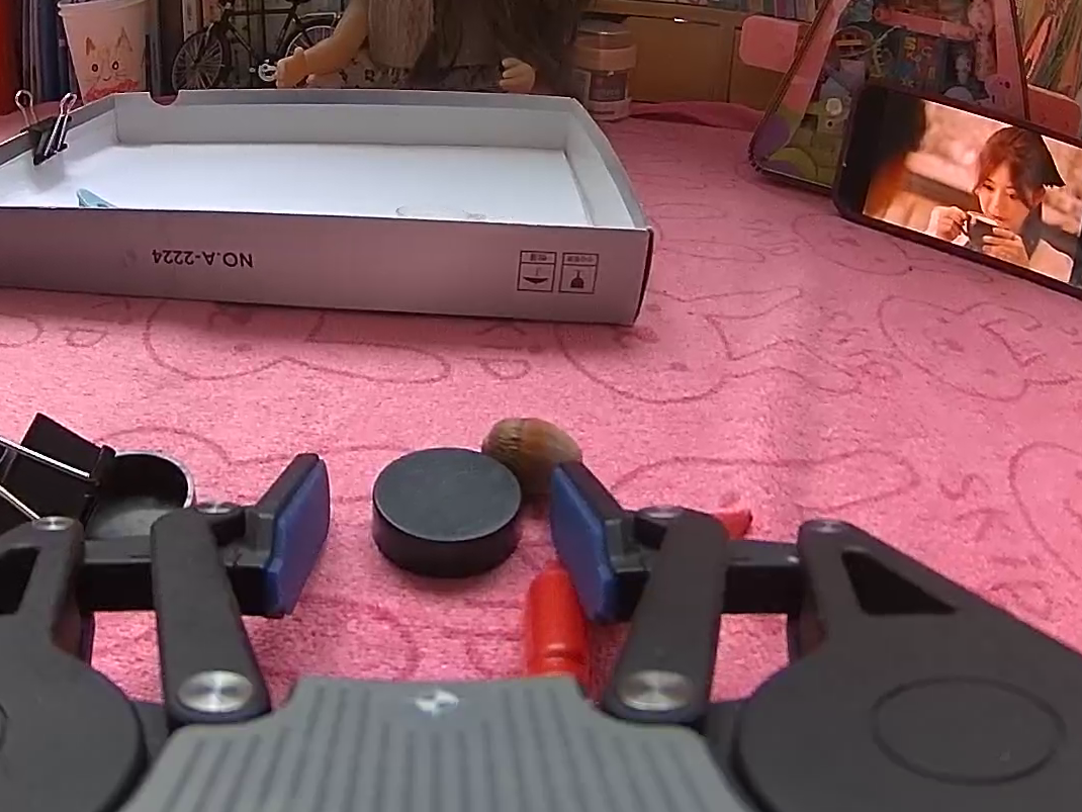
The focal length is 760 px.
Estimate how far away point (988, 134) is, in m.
0.319
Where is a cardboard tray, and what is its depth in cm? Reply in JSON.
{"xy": [286, 268], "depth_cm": 25.3}
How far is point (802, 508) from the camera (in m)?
0.171
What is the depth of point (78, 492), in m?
0.146
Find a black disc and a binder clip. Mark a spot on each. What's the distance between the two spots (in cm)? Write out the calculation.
Black disc: at (445, 523), depth ≈ 15.2 cm
Binder clip: at (18, 475), depth ≈ 14.2 cm
Difference in the image plane ≈ 9.3 cm
Depth difference = 15.2 - 14.2 = 1.0 cm
Straight-line distance = √(difference in the image plane² + depth difference²) = √(9.3² + 1.0²) = 9.4 cm
